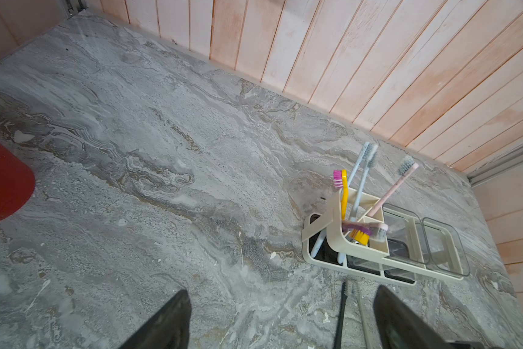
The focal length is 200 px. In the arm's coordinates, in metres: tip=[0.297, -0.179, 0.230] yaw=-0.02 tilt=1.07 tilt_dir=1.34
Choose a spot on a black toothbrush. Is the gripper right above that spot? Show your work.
Black toothbrush: pixel (347, 285)
Going straight down, the gripper lands at: (223, 309)
Gap right in the image ~ 0.197 m
Gap up in the image ~ 0.034 m
Image right, in the arm's axes = (cos(yaw), sin(yaw)) = (cos(-0.02), sin(-0.02)) = (1.000, -0.020)
Image up, in the arm's axes = (-sin(yaw), cos(yaw)) = (0.020, 1.000)
Move = gap right * image right + gap up * image up = 0.197 * (1.000, -0.020) + 0.034 * (0.020, 1.000) = (0.198, 0.030) m
Target = tip + move = (0.297, -0.179) + (0.198, 0.030) = (0.495, -0.149) m
Length of the move = sqrt(0.198**2 + 0.030**2) = 0.200 m
Lined up (within 0.02 m)? 0.200 >= 0.02, so no
